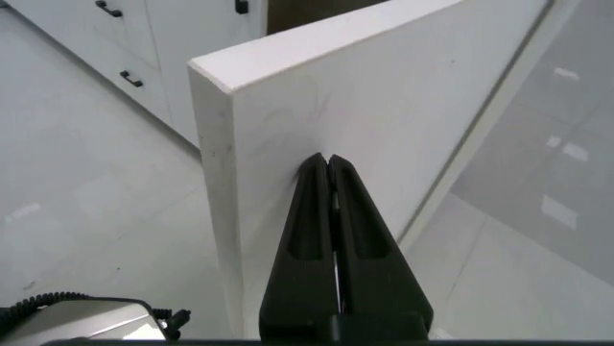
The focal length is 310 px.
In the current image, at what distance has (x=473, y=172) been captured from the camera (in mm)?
1054

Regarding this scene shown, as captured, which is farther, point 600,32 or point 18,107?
point 18,107

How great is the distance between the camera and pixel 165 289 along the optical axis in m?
0.766

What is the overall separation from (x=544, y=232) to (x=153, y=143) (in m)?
1.338

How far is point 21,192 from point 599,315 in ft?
5.493

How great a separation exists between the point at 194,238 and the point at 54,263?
343 mm

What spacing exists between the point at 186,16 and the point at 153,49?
0.856 feet

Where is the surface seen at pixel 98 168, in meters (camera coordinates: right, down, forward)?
(-0.670, -0.018, 1.006)

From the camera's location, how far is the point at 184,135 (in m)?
1.097

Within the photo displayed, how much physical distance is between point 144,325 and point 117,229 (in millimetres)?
476

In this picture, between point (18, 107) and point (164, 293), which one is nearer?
point (164, 293)

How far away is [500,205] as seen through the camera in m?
1.052

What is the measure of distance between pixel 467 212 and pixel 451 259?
202 millimetres

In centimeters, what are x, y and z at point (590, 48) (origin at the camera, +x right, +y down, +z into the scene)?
(66.3, -29.3, 72.0)

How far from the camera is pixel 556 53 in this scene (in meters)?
0.758

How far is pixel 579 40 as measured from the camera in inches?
28.51

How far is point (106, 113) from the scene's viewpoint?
46.48 inches

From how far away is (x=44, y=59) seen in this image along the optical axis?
4.564ft

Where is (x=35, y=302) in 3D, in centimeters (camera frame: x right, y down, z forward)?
(-42.6, 20.2, 49.1)

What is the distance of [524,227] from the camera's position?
1036 mm
